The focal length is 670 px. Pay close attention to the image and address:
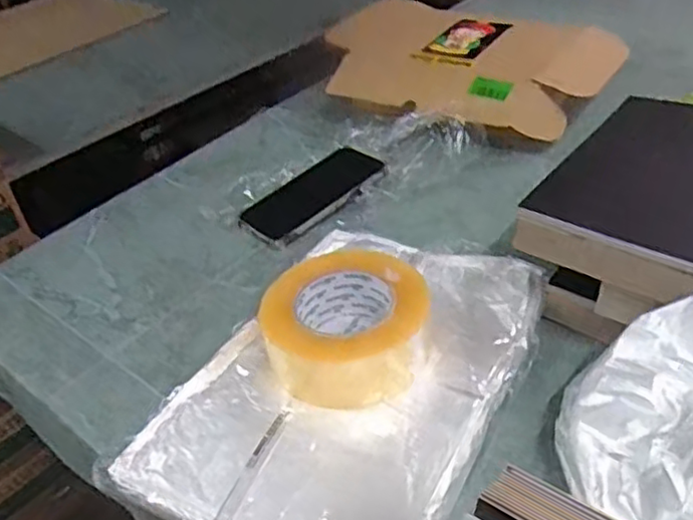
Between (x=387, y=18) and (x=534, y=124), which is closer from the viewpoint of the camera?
(x=534, y=124)

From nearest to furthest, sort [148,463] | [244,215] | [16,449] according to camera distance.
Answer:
[148,463] → [244,215] → [16,449]

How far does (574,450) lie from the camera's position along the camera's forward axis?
43.6cm

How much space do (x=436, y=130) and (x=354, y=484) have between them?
18.28 inches

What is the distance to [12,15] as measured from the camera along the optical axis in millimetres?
2176

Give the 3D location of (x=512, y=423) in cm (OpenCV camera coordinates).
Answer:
(12.2, 12.0, 49.2)

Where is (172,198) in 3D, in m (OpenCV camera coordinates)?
(-0.214, -0.076, 0.822)

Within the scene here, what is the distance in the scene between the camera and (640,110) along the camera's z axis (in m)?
0.614

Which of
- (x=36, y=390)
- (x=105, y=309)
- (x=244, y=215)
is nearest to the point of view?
(x=36, y=390)

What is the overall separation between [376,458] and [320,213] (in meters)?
0.336

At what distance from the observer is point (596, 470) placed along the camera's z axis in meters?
0.420

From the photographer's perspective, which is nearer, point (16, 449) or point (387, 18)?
point (387, 18)

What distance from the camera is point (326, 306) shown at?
22.69 inches

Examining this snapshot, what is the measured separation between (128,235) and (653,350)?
566mm

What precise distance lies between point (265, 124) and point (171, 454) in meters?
0.553

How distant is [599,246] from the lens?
0.504 metres

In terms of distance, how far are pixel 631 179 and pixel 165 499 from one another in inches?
18.92

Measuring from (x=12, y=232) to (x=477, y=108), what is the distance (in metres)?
0.805

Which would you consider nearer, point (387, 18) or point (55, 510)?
point (387, 18)

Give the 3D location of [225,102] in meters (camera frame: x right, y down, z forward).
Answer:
(-0.271, -0.352, 1.501)

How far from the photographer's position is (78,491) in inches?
56.94

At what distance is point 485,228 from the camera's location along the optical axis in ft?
2.375

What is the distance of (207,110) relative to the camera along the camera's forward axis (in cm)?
147.7
